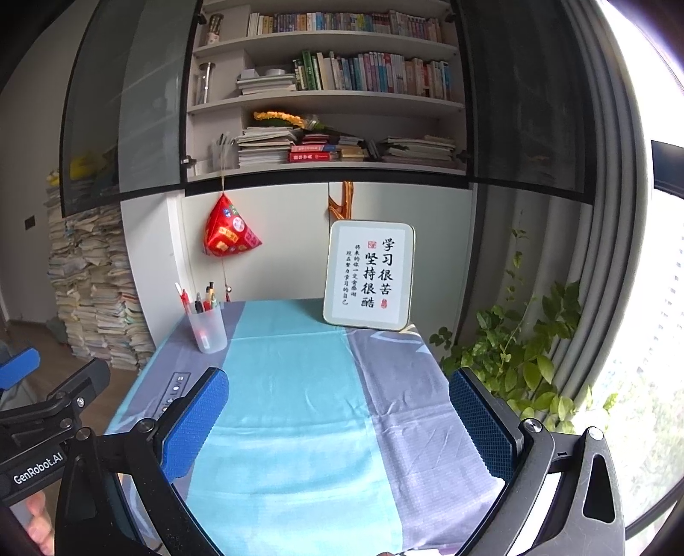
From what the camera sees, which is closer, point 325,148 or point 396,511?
point 396,511

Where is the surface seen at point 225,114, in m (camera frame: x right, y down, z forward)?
(-0.416, -0.644, 0.732)

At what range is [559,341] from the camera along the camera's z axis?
54.3cm

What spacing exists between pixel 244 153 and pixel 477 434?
955 mm

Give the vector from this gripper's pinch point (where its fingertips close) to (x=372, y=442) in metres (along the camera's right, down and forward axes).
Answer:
(0.043, 0.168, 0.187)

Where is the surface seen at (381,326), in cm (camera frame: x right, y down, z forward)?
(9.2, 7.4, 57.5)

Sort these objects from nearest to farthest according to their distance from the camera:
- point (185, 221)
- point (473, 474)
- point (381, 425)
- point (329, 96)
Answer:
point (473, 474), point (381, 425), point (329, 96), point (185, 221)

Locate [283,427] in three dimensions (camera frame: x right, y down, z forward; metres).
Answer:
(-0.081, 0.194, 0.340)

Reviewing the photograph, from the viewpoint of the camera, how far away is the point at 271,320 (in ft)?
2.015

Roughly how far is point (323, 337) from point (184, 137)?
0.817 meters

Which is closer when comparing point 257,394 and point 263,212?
point 257,394

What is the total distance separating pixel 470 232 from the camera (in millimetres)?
895

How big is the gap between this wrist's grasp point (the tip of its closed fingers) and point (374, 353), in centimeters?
38.9

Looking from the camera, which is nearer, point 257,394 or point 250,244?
point 257,394

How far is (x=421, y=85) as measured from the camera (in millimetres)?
778

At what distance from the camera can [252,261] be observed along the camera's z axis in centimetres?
87.7

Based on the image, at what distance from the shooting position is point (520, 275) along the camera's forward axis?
70.6 centimetres

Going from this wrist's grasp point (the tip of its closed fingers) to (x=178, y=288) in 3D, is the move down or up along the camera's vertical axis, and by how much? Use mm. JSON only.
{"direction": "up", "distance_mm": 44}

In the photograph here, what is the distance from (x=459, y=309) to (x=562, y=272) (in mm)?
520

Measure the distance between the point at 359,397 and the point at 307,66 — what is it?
1.090 meters

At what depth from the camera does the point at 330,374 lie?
1.477 feet

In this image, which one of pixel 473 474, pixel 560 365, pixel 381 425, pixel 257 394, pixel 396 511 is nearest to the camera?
pixel 396 511

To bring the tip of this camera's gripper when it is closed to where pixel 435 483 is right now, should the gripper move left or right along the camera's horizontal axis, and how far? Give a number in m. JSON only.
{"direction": "right", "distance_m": 0.117}

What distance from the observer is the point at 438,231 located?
887 millimetres

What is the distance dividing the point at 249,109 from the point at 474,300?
117.1cm

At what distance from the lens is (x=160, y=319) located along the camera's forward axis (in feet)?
2.881

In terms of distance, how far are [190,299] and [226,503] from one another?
2.742 ft
